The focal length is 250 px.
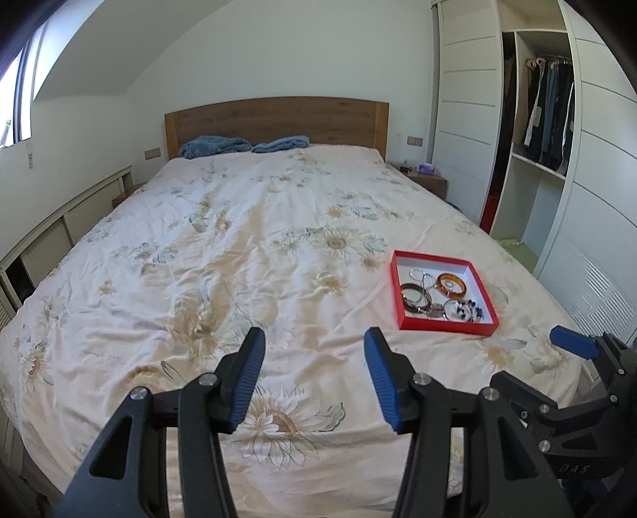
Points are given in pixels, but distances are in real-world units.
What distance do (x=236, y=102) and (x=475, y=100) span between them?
1.838 metres

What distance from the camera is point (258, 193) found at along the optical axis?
915 mm

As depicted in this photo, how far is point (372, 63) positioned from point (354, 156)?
995 millimetres

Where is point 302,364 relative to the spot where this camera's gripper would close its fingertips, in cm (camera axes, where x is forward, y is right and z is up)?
(19.7, -1.8, -10.1)

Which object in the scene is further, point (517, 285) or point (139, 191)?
point (139, 191)

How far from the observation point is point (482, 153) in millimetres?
1316

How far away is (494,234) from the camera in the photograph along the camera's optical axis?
1474 mm

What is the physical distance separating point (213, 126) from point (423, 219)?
1725 millimetres

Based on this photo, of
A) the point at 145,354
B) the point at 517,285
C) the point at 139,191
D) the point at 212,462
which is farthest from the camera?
the point at 139,191

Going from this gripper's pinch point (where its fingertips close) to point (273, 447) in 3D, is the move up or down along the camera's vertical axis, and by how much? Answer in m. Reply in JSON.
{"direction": "down", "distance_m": 0.172}

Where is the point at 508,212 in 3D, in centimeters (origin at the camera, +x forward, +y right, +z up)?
(137.7, 144.8, 41.9)

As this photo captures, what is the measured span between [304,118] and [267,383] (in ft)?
6.269

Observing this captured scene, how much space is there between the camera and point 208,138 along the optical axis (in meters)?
1.442

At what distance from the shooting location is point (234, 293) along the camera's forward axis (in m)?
0.472

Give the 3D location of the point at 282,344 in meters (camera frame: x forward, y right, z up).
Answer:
(0.371, -0.052, -0.119)

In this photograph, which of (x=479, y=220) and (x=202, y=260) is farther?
(x=479, y=220)

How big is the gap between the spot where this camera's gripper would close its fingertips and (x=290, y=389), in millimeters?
201

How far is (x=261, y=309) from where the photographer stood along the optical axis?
439 millimetres

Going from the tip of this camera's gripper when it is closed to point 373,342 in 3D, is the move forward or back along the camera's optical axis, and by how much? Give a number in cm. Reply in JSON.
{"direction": "back", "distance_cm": 2.3}

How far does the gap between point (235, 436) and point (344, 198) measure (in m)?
0.848

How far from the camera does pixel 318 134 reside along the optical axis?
1755mm

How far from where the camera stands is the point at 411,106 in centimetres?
172.6

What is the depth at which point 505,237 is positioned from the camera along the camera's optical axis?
150.4 centimetres

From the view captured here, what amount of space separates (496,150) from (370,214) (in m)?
1.283

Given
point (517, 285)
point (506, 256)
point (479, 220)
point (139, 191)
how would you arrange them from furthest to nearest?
point (479, 220) → point (139, 191) → point (506, 256) → point (517, 285)

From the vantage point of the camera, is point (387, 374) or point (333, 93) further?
point (333, 93)

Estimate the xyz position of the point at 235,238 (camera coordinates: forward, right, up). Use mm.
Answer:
(592, -201, 75)
